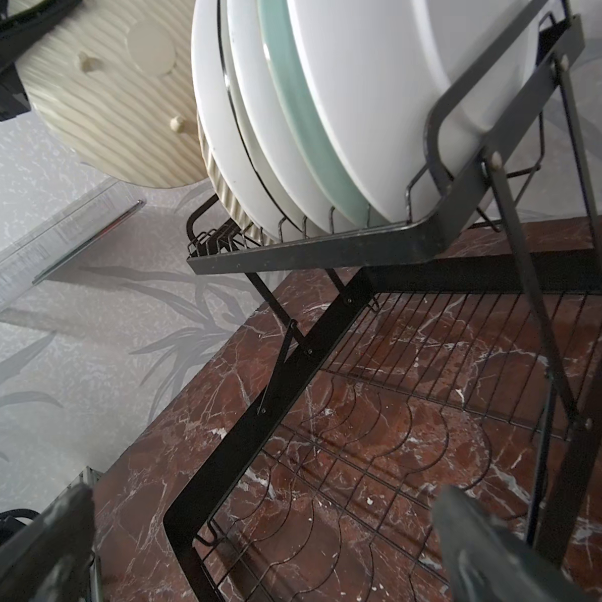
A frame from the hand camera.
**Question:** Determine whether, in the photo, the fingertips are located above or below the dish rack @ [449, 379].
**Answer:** below

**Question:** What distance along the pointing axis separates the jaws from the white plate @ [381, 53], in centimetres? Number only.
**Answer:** 9.4

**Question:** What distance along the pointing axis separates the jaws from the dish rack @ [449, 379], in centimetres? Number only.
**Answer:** 23.4

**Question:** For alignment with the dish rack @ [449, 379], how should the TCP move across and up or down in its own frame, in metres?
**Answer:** 0.201 right, then 0.144 down

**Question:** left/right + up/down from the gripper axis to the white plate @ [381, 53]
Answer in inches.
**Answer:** 1.8 right, then 4.3 up

